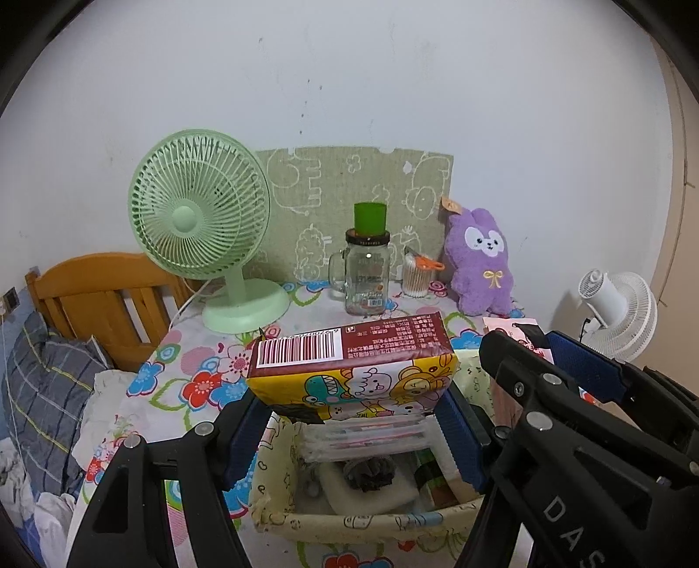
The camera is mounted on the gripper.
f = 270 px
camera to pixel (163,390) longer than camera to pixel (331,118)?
no

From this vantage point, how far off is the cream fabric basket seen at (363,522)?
roughly 11 centimeters

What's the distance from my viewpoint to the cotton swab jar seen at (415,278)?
roughly 50 centimeters

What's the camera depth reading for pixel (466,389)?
roughly 25 centimeters

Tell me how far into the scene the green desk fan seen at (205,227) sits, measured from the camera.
roughly 29 centimeters

